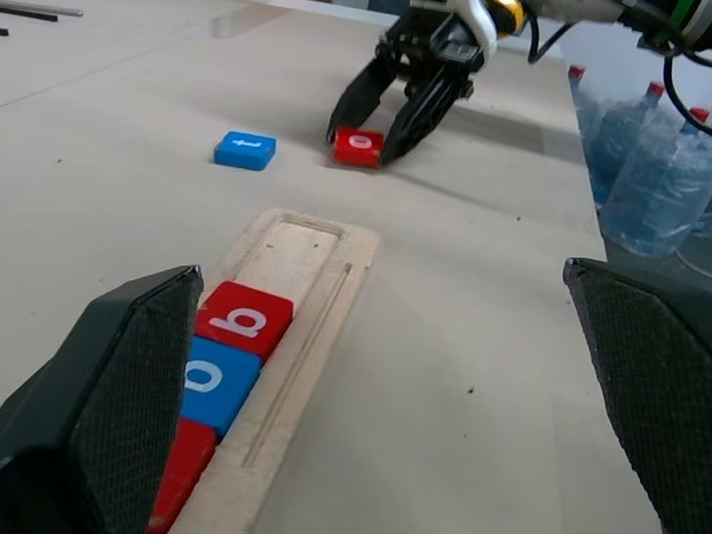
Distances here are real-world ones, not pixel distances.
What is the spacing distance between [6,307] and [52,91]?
24.3cm

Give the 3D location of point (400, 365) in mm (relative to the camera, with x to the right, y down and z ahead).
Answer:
(17, 37, 198)

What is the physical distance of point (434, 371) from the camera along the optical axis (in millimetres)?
198

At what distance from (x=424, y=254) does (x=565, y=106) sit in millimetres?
322

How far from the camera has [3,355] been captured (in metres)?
0.178

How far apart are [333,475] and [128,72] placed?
0.391 metres

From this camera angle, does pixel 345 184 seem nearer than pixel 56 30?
Yes

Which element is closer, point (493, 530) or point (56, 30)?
point (493, 530)

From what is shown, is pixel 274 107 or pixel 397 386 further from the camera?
pixel 274 107

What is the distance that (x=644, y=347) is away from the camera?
0.079m

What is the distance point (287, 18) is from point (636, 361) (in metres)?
0.689

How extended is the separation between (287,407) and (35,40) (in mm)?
474

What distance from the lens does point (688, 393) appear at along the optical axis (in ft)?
0.228

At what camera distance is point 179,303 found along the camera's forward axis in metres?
0.092

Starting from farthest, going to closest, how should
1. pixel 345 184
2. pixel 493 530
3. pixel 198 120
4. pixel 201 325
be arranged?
pixel 198 120 → pixel 345 184 → pixel 201 325 → pixel 493 530

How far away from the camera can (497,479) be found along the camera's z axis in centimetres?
16.4

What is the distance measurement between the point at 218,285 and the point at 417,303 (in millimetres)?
85

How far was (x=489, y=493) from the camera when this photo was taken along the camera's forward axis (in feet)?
0.523

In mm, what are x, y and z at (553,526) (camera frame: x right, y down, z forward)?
(57, 76, 154)

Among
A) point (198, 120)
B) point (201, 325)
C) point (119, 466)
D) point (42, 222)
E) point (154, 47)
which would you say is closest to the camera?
point (119, 466)

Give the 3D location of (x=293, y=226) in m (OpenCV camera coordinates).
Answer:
(-0.031, -0.020, 0.262)

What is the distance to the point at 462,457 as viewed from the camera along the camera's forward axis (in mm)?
169

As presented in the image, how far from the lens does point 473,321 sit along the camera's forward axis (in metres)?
0.224
